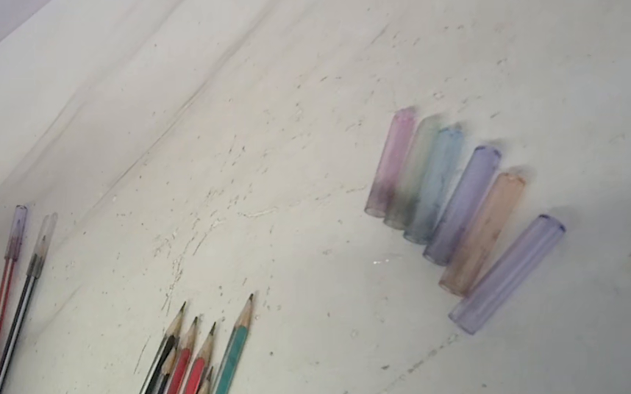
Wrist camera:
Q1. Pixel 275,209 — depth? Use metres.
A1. It's roughly 0.268 m from the lens.

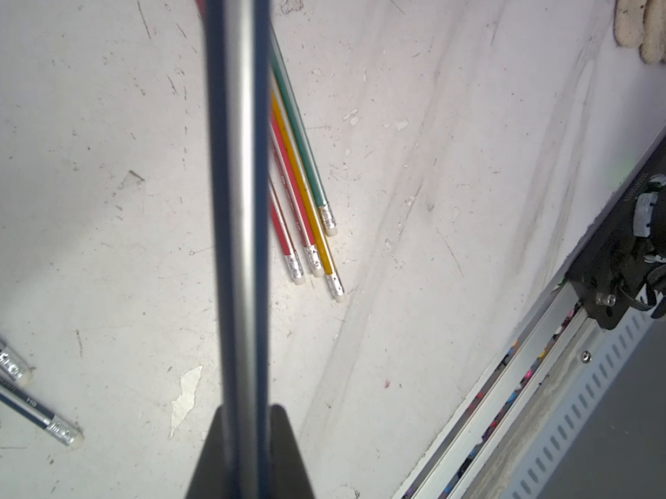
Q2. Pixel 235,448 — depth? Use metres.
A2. It's roughly 0.062 m from the lens.

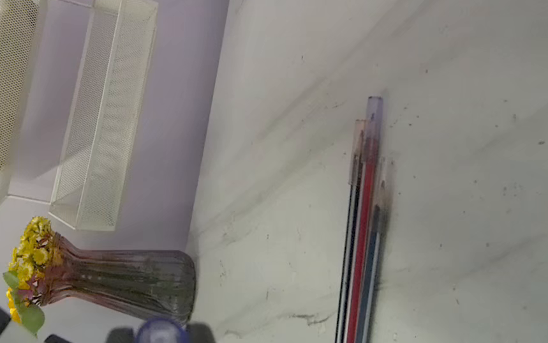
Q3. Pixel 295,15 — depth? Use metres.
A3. It's roughly 0.498 m from the lens.

